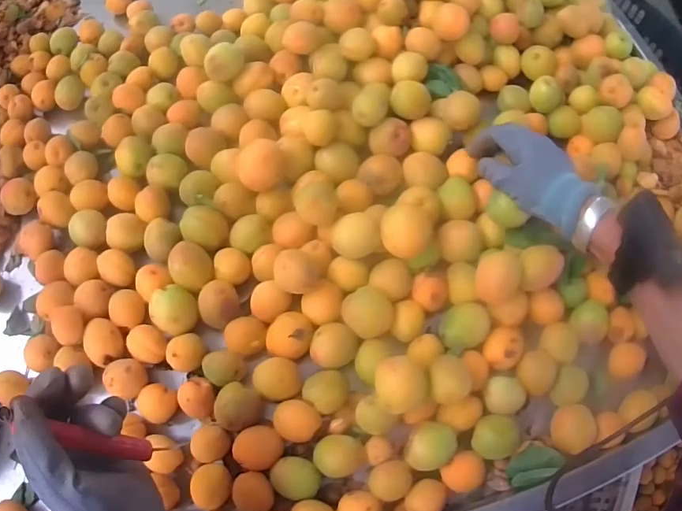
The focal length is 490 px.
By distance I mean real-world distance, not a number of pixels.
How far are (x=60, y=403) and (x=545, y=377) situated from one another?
1.305 feet

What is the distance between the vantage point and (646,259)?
314 mm

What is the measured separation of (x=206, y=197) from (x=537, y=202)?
0.308m

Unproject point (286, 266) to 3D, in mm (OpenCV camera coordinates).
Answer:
(-47, 10, 415)

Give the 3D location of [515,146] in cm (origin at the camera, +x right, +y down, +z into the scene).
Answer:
(16.0, -9.7, 41.6)

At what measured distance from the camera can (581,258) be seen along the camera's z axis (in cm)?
46.0

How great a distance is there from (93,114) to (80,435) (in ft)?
1.242

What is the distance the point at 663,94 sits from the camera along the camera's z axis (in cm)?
48.7

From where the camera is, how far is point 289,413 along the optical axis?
38.4 cm

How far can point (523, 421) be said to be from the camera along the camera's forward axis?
1.397ft

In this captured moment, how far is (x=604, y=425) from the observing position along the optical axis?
15.52 inches

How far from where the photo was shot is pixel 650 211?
29.5 centimetres

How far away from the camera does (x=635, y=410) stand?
409mm

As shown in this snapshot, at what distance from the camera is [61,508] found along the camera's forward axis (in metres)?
0.219

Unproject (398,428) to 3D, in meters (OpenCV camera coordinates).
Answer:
(0.051, 0.156, 0.412)

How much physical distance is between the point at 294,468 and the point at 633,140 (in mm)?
509
